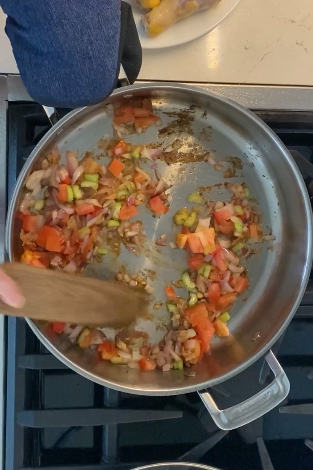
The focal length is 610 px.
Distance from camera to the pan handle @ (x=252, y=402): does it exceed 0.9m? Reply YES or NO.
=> NO
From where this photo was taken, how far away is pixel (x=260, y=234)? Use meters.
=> 0.720
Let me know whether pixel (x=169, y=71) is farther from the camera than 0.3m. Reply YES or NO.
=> YES
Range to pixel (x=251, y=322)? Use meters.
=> 0.720
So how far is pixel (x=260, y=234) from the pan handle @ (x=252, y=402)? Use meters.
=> 0.197
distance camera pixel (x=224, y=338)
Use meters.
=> 0.721
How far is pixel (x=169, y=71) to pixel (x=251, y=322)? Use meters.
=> 0.300
